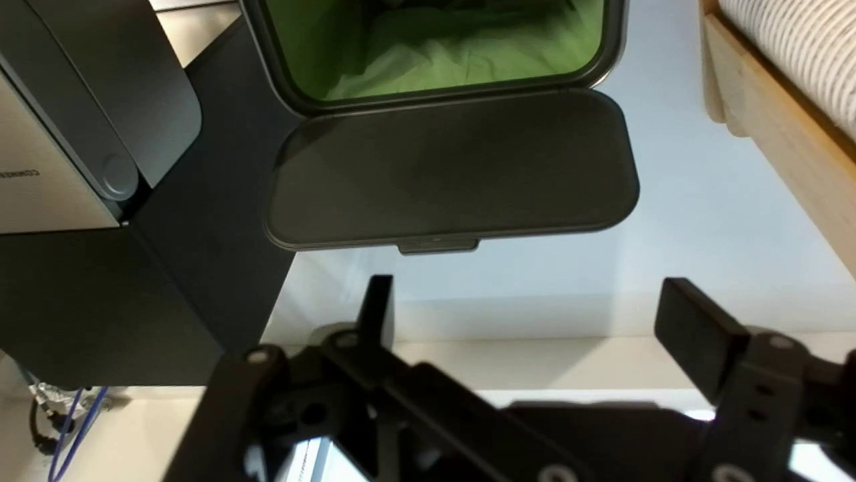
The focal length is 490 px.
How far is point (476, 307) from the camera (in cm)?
84.5
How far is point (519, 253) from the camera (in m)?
0.744
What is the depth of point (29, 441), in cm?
94.8
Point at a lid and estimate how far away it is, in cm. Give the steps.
Position in the image: (426, 179)
Edge pixels: (271, 196), (632, 157)
Apparent size = √((632 − 271)² + (196 − 157)²) = 363 px
True size ≈ 22.8 cm
Depth = focal length × true size / apparent size = 490 × 22.8 / 363 = 30.8 cm
